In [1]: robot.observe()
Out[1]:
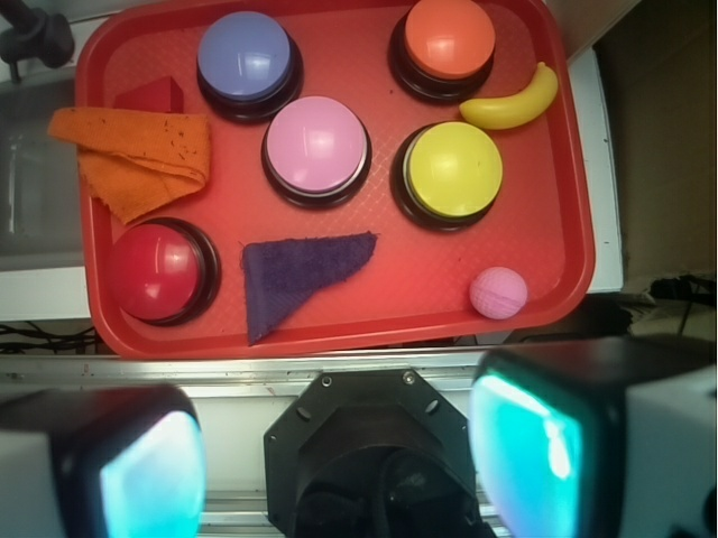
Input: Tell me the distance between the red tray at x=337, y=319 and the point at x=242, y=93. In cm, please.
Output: Roughly 18.9 centimetres.
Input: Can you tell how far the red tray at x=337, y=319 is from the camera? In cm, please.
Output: Roughly 30.2 centimetres.
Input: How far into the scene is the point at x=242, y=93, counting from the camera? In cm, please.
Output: Roughly 27.3 centimetres.
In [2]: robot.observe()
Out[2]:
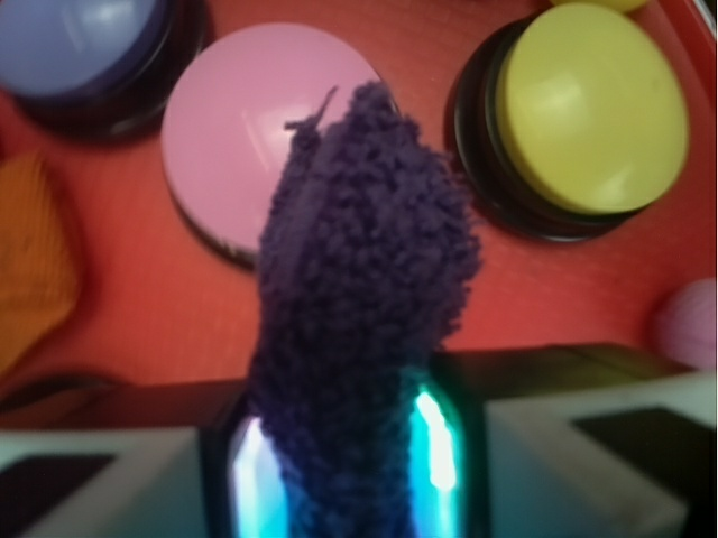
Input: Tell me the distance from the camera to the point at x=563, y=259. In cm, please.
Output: Roughly 15.5 centimetres.
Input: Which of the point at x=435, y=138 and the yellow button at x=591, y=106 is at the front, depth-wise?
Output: The yellow button at x=591, y=106.
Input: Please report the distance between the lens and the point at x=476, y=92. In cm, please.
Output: Roughly 12.5 centimetres.
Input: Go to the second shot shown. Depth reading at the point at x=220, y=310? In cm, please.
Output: Roughly 15.0 centimetres.
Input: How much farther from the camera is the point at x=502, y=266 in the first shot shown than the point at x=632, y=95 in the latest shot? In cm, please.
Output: 20.1 centimetres.
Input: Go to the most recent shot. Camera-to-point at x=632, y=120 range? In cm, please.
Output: Roughly 10.9 centimetres.
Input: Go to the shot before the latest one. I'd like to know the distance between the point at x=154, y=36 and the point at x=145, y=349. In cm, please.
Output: Roughly 26.8 centimetres.
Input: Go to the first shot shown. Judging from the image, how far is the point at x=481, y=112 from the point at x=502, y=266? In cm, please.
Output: Roughly 12.8 centimetres.
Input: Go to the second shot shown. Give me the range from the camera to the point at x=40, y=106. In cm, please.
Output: Roughly 12.1 centimetres.
